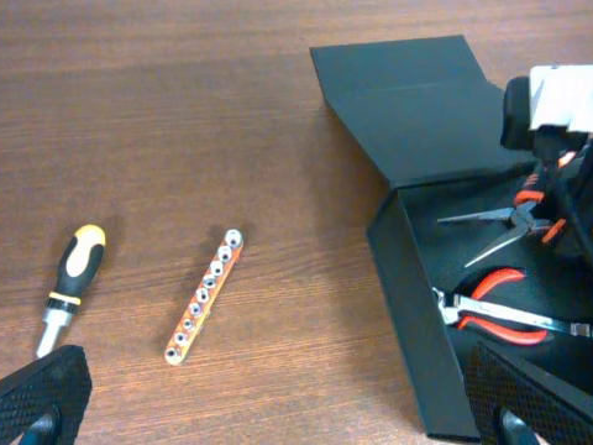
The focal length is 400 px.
To crop this photo so the orange socket rail at (227, 252) is cut out but the pliers at (456, 303) stays in, which side should be trimmed: right or left?
(1) right
(2) left
2
Suppose someone pokes the pliers at (456, 303) so it slides right in the picture; does it go away from the centre or toward the centre of the frame?
(1) toward the centre
(2) away from the centre
2
